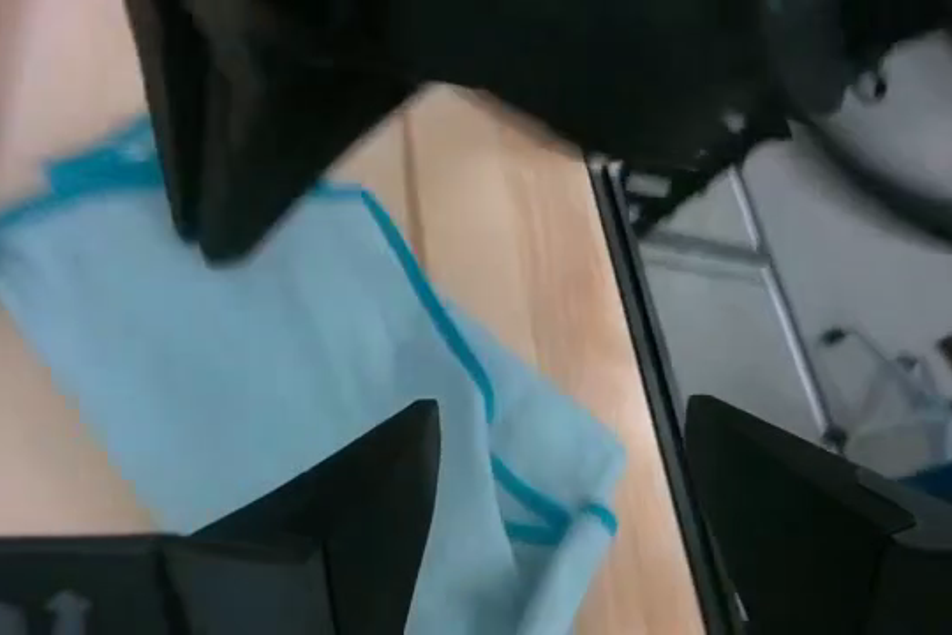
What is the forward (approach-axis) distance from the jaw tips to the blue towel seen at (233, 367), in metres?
around 0.065 metres

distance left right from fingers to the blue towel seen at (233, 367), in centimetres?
9.6 centimetres to the left

